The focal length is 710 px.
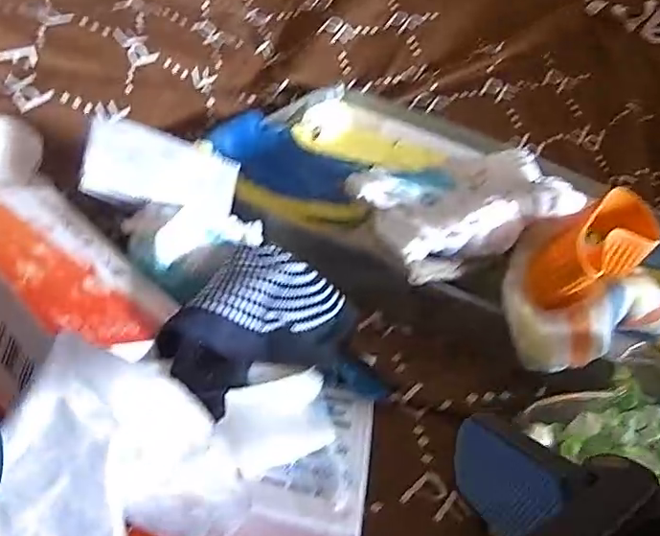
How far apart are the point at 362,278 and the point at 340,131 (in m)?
0.242

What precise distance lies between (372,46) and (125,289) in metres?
0.481

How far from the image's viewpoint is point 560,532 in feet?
0.246

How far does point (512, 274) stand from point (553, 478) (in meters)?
0.293

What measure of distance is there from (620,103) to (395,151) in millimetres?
259

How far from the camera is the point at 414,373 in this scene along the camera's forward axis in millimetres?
371

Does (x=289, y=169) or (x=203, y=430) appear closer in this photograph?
(x=203, y=430)

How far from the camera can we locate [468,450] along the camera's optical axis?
12.5cm

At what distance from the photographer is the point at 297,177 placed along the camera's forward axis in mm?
525

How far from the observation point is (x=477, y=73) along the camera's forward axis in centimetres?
68.3

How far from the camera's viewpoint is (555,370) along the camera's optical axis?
1.111 ft

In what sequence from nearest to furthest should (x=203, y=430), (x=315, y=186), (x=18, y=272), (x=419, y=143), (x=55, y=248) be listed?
(x=203, y=430) < (x=18, y=272) < (x=55, y=248) < (x=315, y=186) < (x=419, y=143)

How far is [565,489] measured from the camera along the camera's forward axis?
3.68 inches

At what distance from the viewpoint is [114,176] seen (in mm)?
338

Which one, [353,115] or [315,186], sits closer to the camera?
[315,186]

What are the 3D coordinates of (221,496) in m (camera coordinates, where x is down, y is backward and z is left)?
(0.076, -0.227, 0.035)

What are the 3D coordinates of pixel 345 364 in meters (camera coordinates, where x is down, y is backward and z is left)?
(0.043, -0.318, -0.007)

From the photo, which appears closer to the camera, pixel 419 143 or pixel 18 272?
pixel 18 272

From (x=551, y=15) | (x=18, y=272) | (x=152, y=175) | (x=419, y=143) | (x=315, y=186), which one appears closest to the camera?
(x=18, y=272)

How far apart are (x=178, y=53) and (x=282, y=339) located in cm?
36.3

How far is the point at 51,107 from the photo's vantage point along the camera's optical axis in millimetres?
414

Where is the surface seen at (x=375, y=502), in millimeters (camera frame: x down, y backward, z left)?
(101, -297, -22)

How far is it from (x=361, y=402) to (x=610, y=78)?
1.756ft
